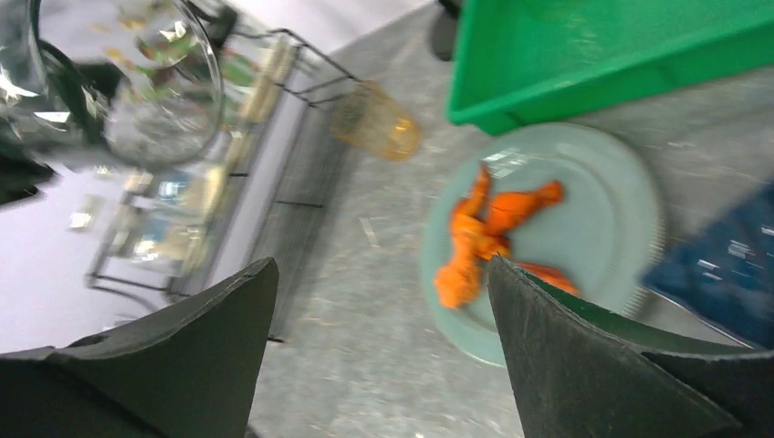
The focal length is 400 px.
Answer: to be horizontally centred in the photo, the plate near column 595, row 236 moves left.
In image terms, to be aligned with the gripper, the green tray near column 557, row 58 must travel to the left.
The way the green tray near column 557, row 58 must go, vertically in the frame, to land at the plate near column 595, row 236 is down.
